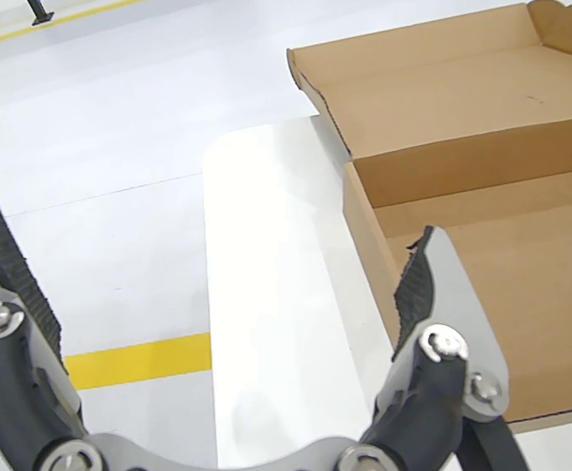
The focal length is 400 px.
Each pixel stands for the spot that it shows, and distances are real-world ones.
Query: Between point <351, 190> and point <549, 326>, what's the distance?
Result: 17.2 cm
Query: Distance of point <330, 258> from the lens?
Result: 38.1 cm
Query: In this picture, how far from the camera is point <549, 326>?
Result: 32.4 cm
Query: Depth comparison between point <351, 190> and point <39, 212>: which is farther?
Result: point <39, 212>
